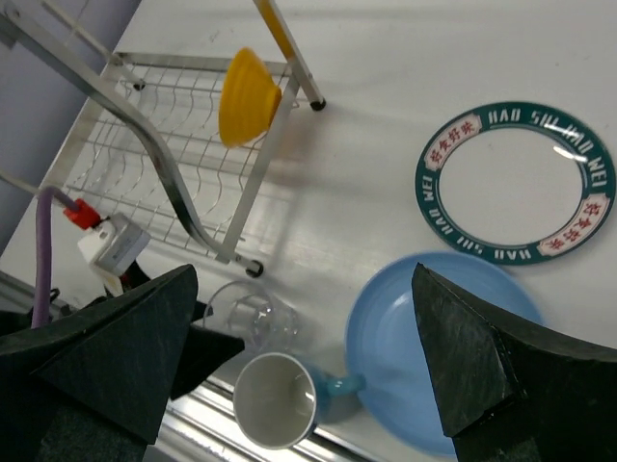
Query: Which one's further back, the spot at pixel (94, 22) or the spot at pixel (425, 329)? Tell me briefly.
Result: That would be the spot at pixel (94, 22).
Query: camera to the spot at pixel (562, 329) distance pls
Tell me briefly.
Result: 37.3 cm from the camera.
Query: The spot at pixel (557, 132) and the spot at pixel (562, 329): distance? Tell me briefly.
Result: approx 21.9 cm
